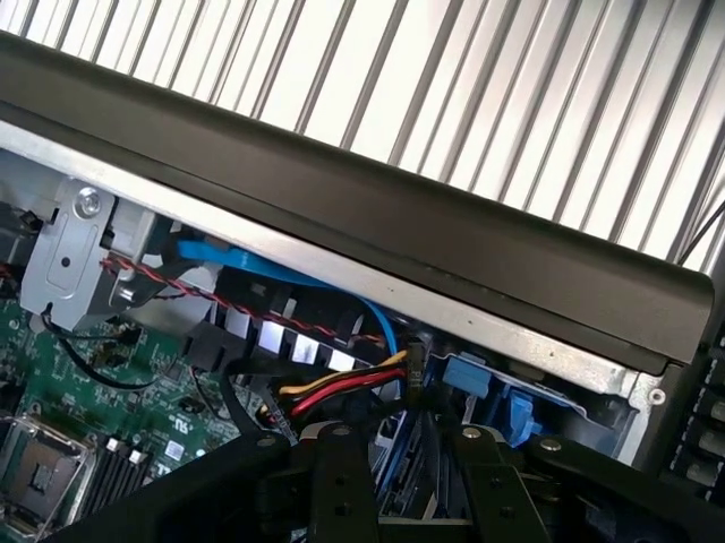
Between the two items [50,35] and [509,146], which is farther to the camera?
[50,35]

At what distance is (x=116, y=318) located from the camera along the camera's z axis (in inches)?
13.77

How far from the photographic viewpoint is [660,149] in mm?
309

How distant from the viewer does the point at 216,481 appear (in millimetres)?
86

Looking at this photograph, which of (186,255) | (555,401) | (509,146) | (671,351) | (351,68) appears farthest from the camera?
(351,68)

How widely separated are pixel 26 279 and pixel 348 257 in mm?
224

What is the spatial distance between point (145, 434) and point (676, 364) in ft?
1.14

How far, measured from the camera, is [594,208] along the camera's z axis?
1.030ft

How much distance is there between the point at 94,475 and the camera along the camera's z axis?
34.3 centimetres

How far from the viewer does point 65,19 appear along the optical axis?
38.8 centimetres

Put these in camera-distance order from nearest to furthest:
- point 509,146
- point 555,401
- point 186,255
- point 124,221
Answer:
1. point 555,401
2. point 186,255
3. point 124,221
4. point 509,146

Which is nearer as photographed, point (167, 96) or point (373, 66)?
point (167, 96)

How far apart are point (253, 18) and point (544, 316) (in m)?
0.35

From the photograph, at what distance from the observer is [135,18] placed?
1.248ft

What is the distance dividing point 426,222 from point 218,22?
1.059 ft

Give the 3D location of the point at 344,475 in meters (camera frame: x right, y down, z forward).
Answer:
(-0.003, 0.039, 0.086)

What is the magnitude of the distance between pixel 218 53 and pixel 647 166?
1.124 ft

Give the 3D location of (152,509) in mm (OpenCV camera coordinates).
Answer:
(-36, 40, 76)

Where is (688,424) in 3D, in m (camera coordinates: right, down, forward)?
(0.201, 0.091, 0.271)

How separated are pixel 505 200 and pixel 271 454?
0.908 ft

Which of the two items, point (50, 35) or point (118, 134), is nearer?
point (118, 134)

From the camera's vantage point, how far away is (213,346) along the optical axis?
24.9 cm

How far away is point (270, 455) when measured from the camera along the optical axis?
0.315ft
